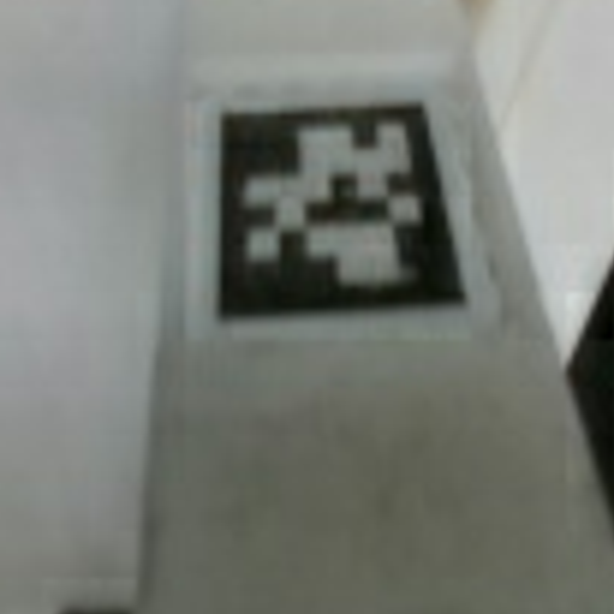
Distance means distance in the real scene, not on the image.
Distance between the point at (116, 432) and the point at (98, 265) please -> 1.8 cm.
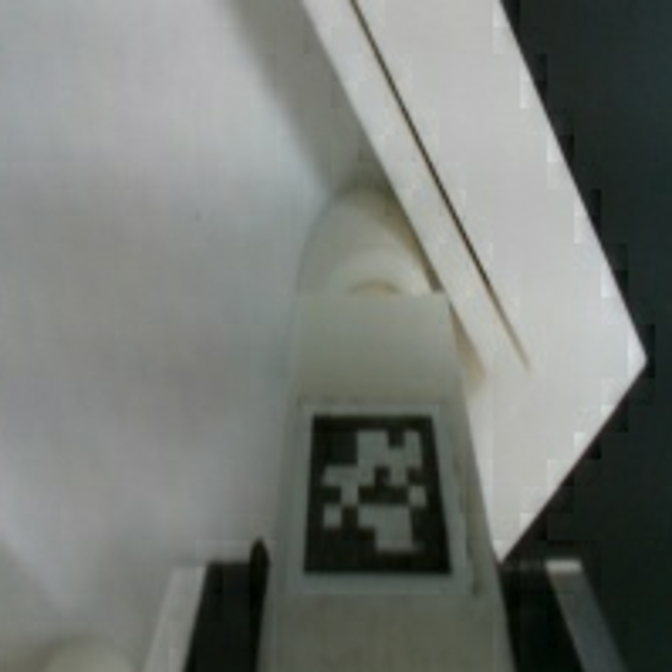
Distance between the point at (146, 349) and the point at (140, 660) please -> 6.0 cm.
